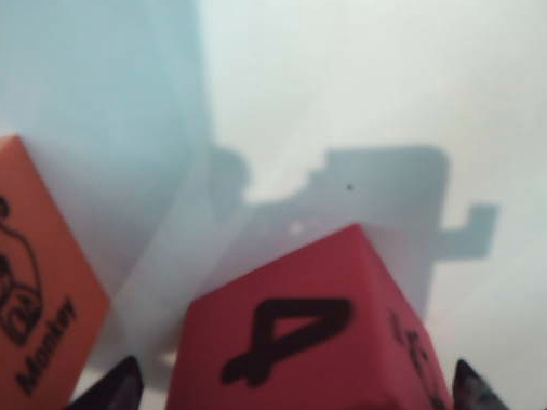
Q1. What is the depth value of the block at (310, 347) (m)? Round it.
A1. 0.10 meters

